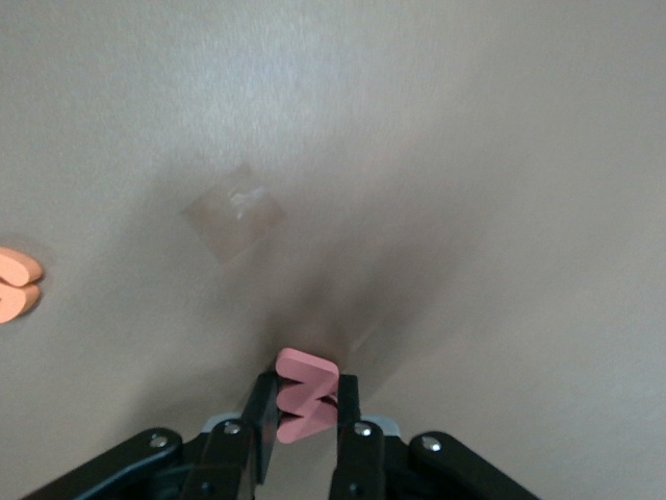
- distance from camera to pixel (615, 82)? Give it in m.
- 0.151 meters.
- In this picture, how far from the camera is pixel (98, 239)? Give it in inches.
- 5.6 inches.
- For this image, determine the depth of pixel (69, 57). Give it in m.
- 0.130 meters.
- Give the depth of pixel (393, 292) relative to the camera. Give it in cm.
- 15.7 centimeters.
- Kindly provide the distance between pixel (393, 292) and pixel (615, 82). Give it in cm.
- 11.6 centimeters.
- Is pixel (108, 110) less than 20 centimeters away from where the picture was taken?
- Yes.
